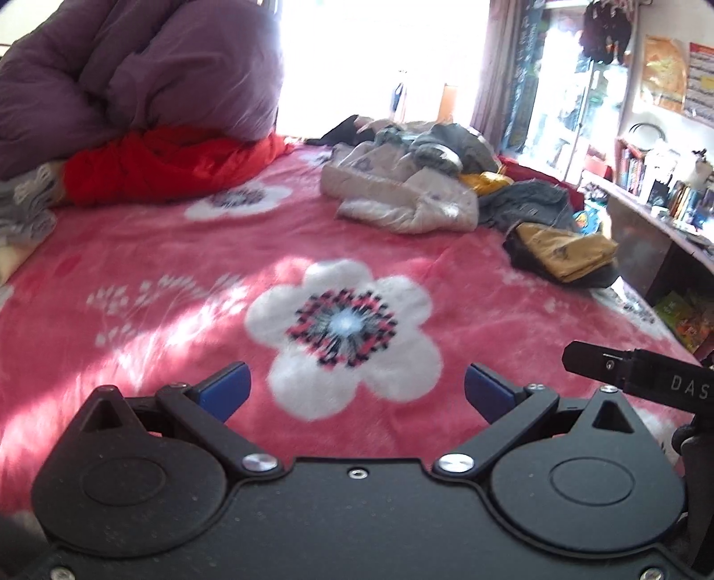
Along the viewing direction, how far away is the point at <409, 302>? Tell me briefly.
Measured from the camera, the point at <409, 302> is 41 cm away.
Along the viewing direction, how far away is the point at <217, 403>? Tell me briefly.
Measured from the camera, the point at <217, 403> is 11 cm away.
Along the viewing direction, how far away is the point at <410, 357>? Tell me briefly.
Measured from the camera, the point at <410, 357> is 34 cm away.
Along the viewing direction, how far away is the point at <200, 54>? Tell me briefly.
Measured from the camera, the point at <200, 54> is 47 cm away.
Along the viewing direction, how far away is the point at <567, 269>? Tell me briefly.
Measured from the camera, the point at <567, 269> is 48 cm away.
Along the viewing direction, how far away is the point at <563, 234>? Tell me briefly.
Measured from the camera, the point at <563, 234> is 54 cm away.
